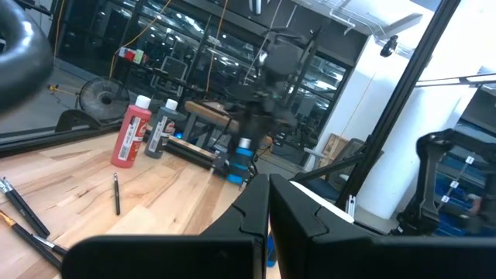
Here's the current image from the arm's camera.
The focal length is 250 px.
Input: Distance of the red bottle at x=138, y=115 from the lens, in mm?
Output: 535 mm.
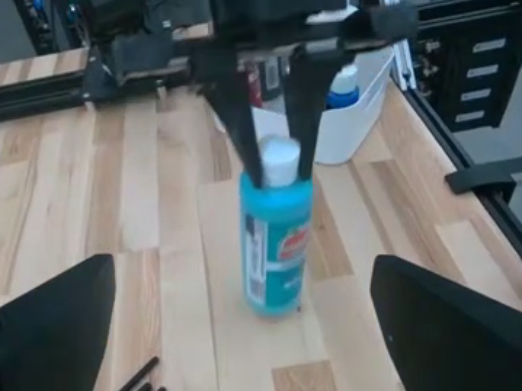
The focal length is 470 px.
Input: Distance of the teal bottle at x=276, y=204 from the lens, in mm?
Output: 299 mm.
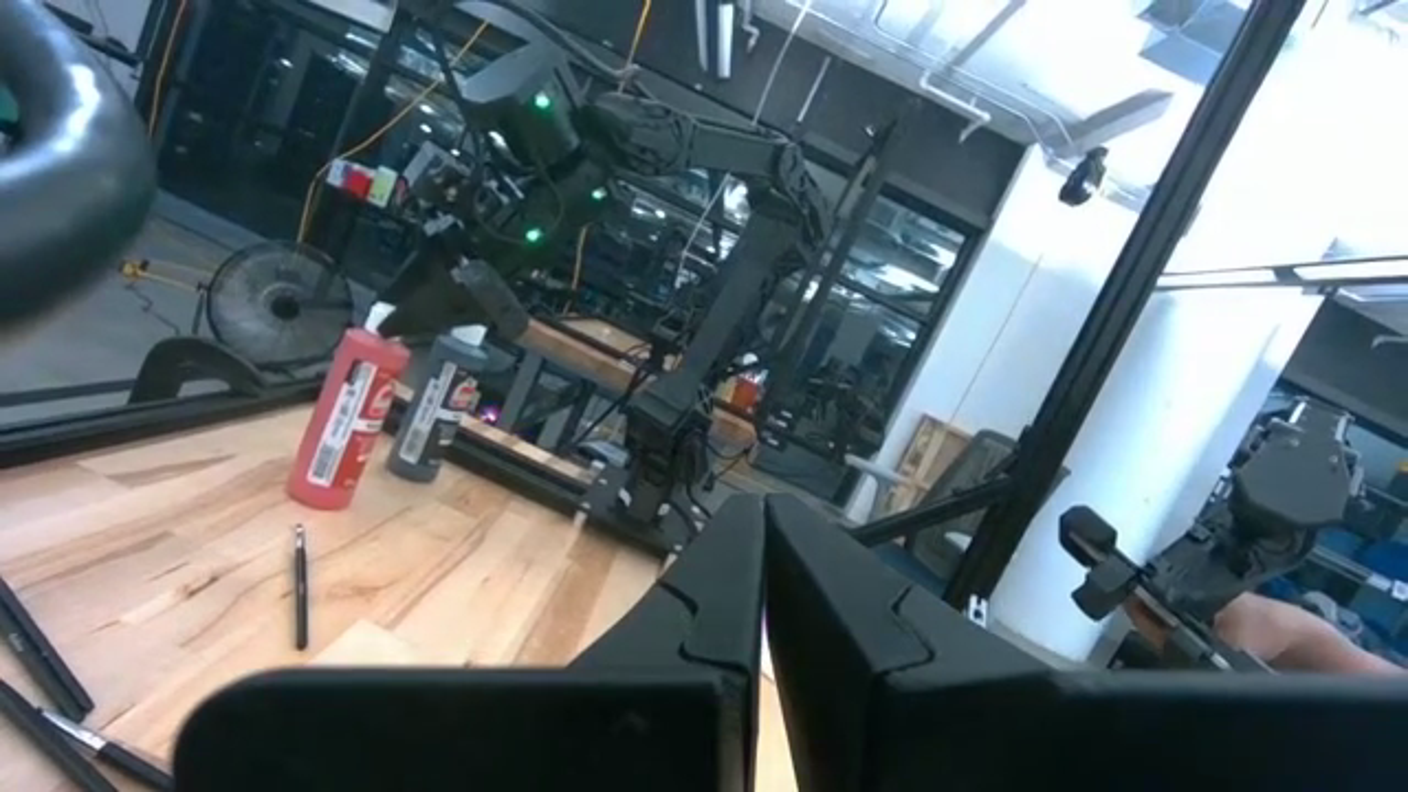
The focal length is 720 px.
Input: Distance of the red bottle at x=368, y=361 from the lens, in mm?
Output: 533 mm.
